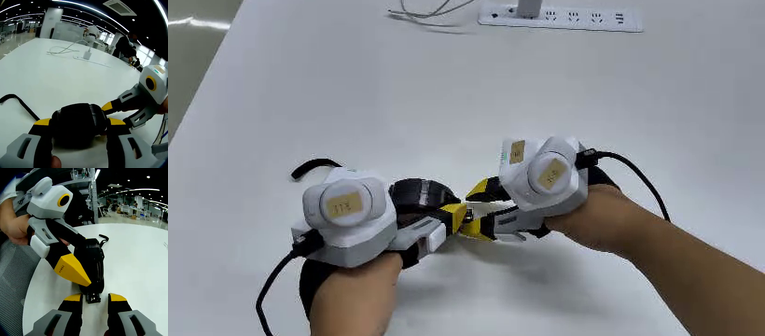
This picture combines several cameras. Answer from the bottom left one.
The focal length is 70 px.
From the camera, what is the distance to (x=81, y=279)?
9.2cm

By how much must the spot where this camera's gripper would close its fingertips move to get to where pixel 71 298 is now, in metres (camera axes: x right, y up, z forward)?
(-0.042, 0.008, -0.034)

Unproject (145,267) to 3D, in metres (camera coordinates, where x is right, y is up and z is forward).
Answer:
(0.163, -0.039, 0.148)

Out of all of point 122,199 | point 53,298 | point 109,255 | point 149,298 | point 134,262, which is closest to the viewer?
point 149,298

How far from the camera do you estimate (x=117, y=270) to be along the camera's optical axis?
16.7 cm

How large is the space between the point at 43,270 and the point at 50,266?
0.029 meters

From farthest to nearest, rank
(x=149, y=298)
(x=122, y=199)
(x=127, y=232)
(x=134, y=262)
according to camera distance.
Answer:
1. (x=122, y=199)
2. (x=127, y=232)
3. (x=134, y=262)
4. (x=149, y=298)

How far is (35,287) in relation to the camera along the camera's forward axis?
163mm

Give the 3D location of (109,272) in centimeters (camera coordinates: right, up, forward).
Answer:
(6.0, -5.1, 16.8)

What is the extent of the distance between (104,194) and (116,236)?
5.453 metres

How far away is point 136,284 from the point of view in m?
0.121

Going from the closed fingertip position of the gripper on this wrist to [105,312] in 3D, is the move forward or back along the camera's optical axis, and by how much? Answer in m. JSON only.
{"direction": "back", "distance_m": 0.021}

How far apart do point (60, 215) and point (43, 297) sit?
0.188m

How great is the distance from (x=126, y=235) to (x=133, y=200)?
5.507 metres

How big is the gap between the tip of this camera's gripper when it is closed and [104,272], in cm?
6.3

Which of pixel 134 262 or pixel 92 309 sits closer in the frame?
pixel 92 309

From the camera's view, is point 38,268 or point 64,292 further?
point 38,268

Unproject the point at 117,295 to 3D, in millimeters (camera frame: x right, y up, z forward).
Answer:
(45, -61, 84)

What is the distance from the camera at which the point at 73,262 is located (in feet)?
0.302

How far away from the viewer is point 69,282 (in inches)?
6.54

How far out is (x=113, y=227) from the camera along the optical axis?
392 millimetres

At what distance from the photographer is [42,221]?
0.101 meters

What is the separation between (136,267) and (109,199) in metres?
5.555

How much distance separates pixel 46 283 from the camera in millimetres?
170

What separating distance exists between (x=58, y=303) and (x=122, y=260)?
19.7cm

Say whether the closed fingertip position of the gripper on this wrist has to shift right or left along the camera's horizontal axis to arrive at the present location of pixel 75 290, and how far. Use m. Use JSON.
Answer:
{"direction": "left", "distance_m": 0.043}

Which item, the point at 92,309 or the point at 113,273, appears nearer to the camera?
the point at 92,309
